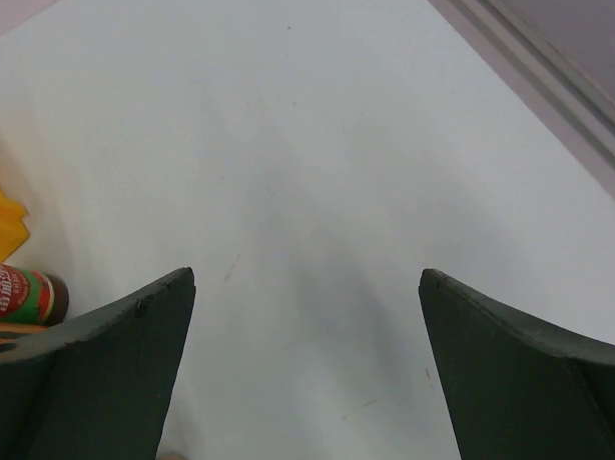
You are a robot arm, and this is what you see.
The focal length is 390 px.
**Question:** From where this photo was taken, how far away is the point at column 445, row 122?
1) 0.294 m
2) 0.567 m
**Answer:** 1)

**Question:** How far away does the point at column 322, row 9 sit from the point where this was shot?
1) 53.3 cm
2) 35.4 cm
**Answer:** 2)

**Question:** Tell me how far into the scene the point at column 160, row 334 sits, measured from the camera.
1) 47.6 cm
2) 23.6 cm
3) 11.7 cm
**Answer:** 3)

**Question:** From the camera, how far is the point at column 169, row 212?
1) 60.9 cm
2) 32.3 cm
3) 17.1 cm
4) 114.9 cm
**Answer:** 2)

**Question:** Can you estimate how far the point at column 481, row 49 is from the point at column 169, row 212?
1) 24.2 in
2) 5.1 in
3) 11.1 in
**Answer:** 3)

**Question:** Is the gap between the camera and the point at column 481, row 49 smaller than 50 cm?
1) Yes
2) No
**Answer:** 1)

